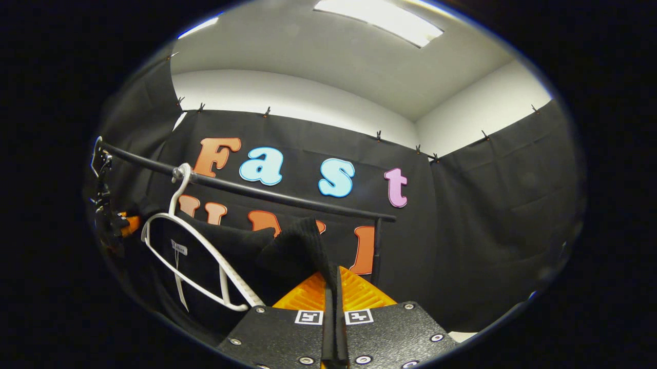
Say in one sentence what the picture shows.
A fisheye view shows a gripper in front of a rail with a white hanger and dark fabric, with colourful letters on black curtains behind.
What's the camera's distance to the point at (440, 221)? Answer in centimeters.
100.8 cm
Measure how far the point at (440, 221) and the rail located at (245, 189) are from each other. Answer in centimeters.
126.9 cm
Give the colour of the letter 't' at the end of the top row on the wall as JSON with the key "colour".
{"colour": "pink"}
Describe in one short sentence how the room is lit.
The room is lit by bright overhead ceiling lights.
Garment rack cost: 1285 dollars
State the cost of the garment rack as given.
1285 dollars
